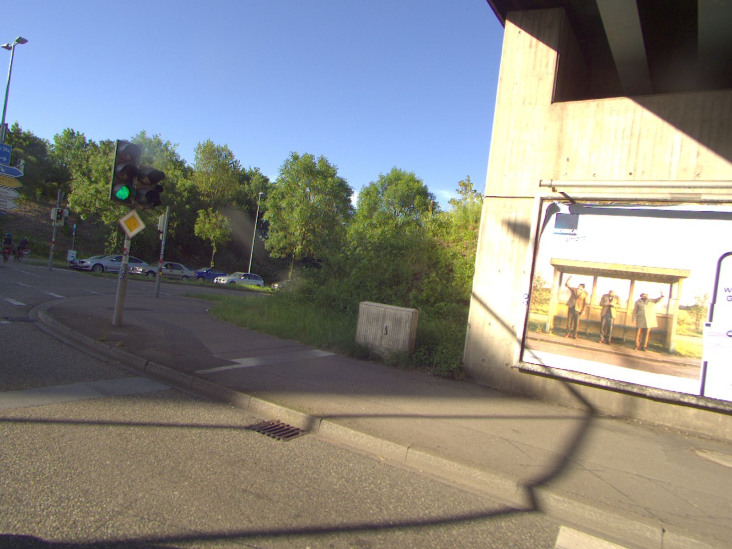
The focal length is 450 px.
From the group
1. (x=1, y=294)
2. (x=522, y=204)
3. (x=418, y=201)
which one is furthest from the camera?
(x=418, y=201)

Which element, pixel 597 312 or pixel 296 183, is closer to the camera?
pixel 597 312

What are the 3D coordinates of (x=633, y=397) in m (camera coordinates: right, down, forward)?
(3.83, 1.70, 6.63)

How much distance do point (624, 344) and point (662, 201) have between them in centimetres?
200

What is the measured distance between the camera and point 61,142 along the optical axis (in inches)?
2599

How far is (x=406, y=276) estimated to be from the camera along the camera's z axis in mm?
11974

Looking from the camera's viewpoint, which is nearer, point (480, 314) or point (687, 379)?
point (687, 379)

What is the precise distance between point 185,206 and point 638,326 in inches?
2154

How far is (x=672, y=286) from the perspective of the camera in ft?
21.3

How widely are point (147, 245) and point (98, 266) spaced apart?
1841 centimetres

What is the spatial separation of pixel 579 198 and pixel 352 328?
4.97 metres

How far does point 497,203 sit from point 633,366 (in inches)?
123

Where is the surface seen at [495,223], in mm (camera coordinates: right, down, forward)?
(2178, -832, 7756)

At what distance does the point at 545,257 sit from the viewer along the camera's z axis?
7238 millimetres

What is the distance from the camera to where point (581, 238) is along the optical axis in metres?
7.05

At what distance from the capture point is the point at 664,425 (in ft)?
20.9

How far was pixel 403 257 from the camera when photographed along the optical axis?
14024 millimetres

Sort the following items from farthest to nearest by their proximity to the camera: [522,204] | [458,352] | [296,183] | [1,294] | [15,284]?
1. [296,183]
2. [15,284]
3. [1,294]
4. [458,352]
5. [522,204]

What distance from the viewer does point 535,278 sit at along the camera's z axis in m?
7.24

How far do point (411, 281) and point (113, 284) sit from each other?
16055mm

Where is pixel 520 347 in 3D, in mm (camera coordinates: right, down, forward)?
(2447, 1109, 7267)

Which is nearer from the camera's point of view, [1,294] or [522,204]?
[522,204]

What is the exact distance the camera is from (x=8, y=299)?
1108cm
